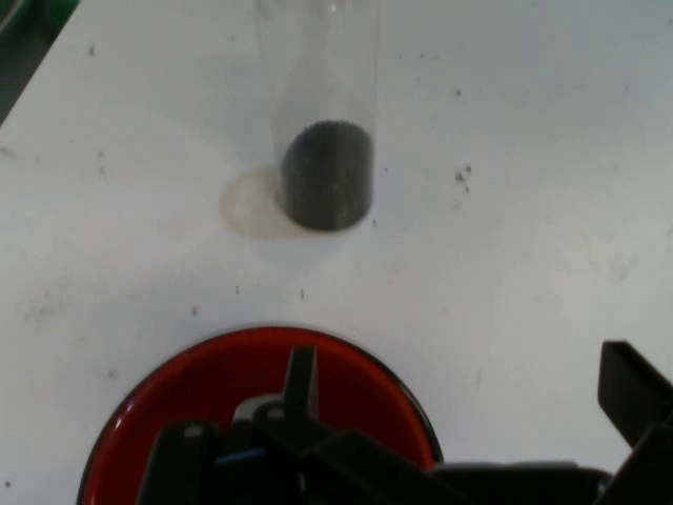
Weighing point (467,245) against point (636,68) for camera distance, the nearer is point (467,245).
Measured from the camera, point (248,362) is twelve inches away.
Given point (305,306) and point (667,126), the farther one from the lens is point (667,126).
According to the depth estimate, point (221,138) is nineteen inches from the camera.
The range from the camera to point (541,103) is twenty inches.
